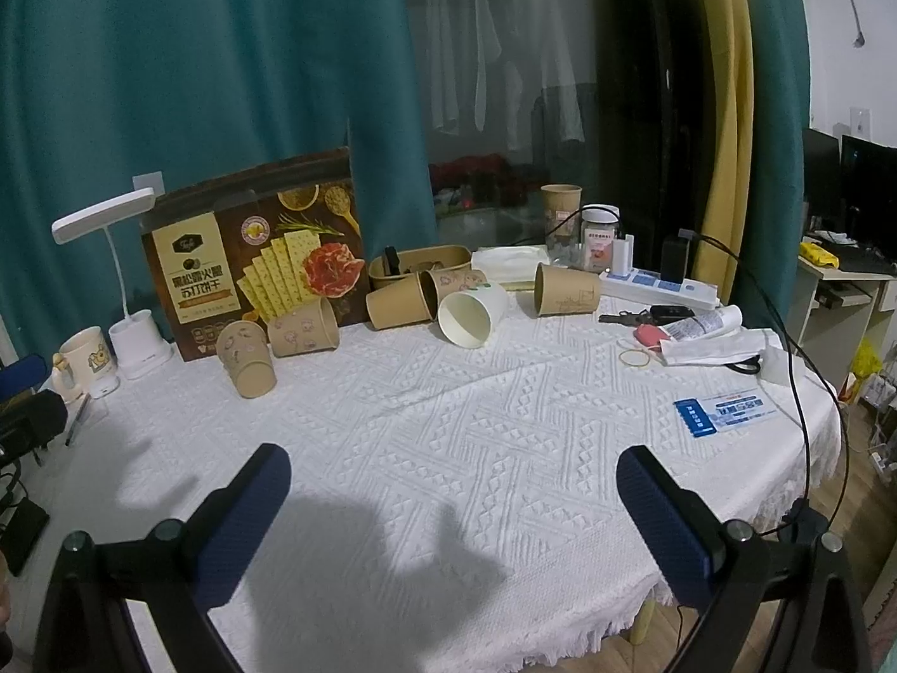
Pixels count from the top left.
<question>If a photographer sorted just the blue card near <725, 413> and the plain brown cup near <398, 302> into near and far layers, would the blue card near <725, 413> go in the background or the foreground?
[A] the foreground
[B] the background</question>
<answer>A</answer>
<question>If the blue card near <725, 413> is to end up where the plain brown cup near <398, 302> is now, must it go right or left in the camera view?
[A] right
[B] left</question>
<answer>B</answer>
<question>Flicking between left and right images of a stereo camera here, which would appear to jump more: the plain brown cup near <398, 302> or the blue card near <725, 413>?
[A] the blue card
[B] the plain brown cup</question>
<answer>A</answer>
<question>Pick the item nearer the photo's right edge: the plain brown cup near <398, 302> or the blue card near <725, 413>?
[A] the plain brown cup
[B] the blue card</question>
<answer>B</answer>
